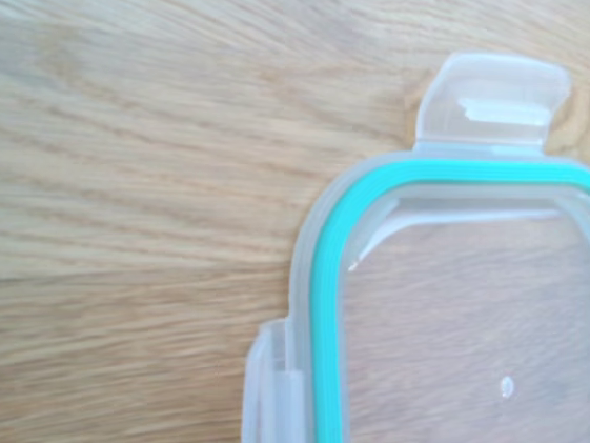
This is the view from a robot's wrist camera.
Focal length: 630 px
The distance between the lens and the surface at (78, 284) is 0.13 m.
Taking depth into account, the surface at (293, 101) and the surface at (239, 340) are 0.06 m apart.
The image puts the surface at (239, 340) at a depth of 0.14 m.
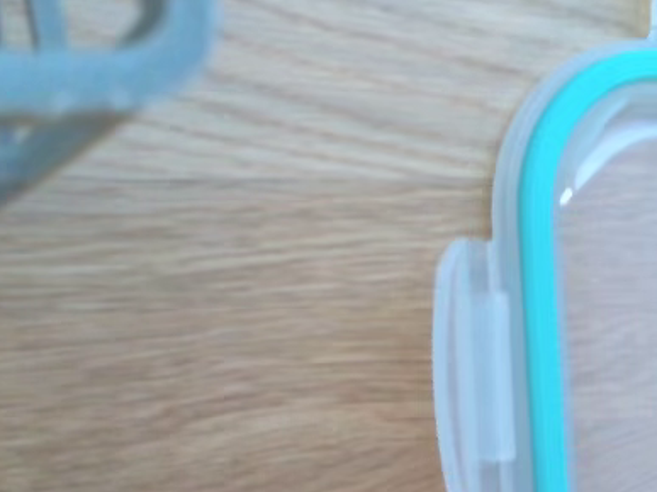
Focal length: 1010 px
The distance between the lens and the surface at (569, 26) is 0.21 m.
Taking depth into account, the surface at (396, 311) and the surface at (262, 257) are 0.03 m apart.
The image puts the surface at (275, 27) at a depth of 0.18 m.
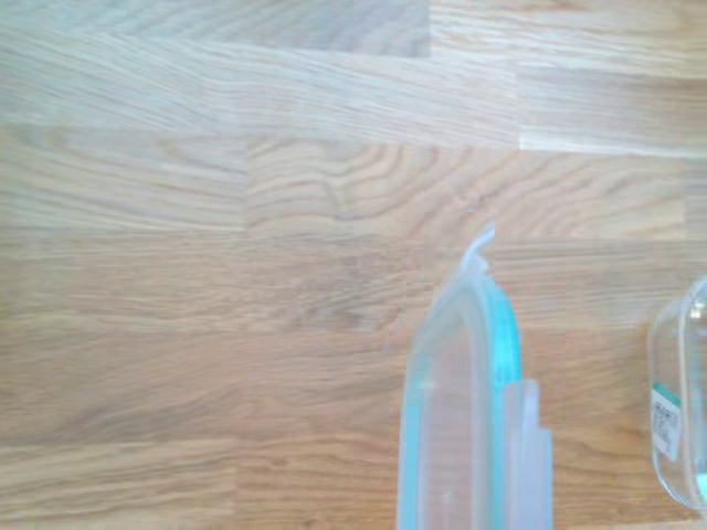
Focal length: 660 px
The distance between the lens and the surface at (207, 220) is 0.33 m.
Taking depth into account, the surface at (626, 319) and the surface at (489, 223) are 0.09 m apart.
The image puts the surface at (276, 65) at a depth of 0.35 m.
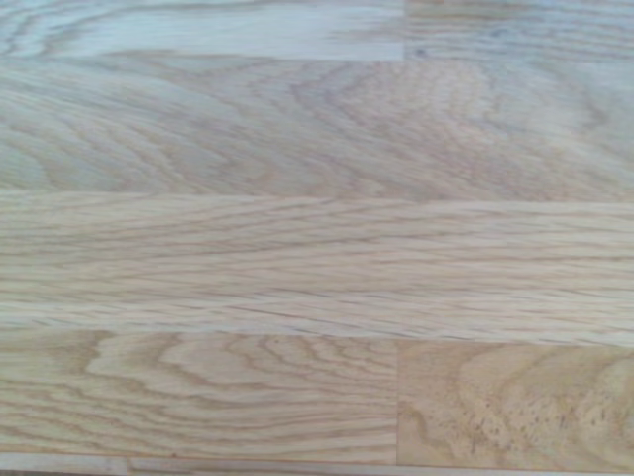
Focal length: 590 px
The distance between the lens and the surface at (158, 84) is 0.22 m.
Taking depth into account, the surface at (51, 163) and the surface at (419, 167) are 0.13 m apart.
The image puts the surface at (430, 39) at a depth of 0.22 m.
